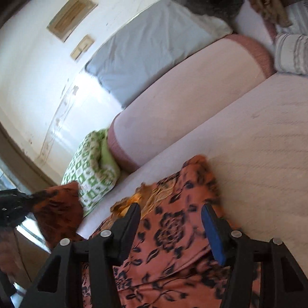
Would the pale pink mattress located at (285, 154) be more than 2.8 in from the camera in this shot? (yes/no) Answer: yes
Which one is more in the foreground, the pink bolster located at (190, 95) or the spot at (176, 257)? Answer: the spot at (176, 257)
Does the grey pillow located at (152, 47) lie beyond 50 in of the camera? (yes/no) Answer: no
